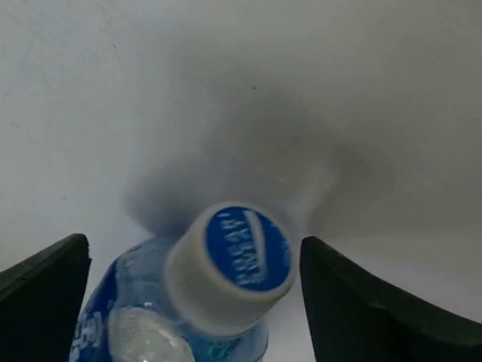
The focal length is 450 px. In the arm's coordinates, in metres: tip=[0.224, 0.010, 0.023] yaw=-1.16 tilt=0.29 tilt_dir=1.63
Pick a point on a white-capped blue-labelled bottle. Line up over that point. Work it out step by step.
White-capped blue-labelled bottle: at (170, 337)
Where the gripper would land: (192, 244)
Gap right in the image ≈ 0.005 m (measured in the arm's xy plane; from this camera angle, the point appears left of the landing spot)
Gap up in the image ≈ 0.007 m (measured in the arm's xy plane; from this camera angle, the point appears below the landing spot)
Image right, in the arm's axes = (cos(yaw), sin(yaw)) = (cos(-1.16), sin(-1.16)) = (0.399, -0.917)
Image up, in the arm's axes = (-sin(yaw), cos(yaw)) = (0.917, 0.399)
Move = gap right × image right + gap up × image up = 0.005 × (0.399, -0.917) + 0.007 × (0.917, 0.399) = (0.008, -0.002) m
Goal = tip + move = (0.224, 0.010) + (0.008, -0.002) = (0.232, 0.008) m
Distance to move = √(0.008² + (-0.002)²) = 0.008 m
Lined up already (within 0.02 m)? 0.008 < 0.02, so yes
